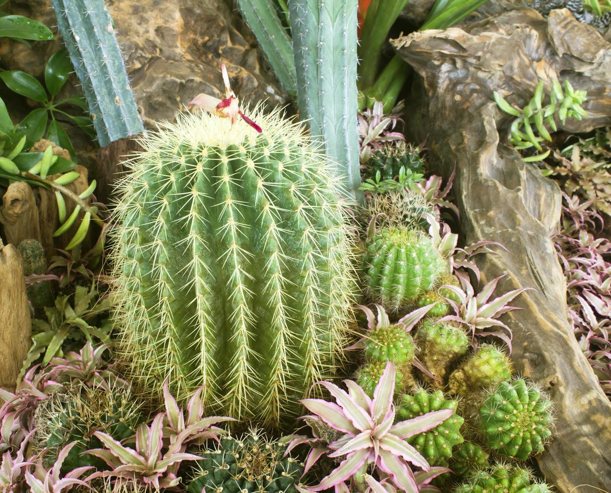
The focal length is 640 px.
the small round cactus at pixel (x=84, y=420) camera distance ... 554mm
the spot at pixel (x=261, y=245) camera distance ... 554mm
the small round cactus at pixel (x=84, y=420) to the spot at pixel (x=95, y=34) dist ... 444mm
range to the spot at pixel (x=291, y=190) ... 560mm
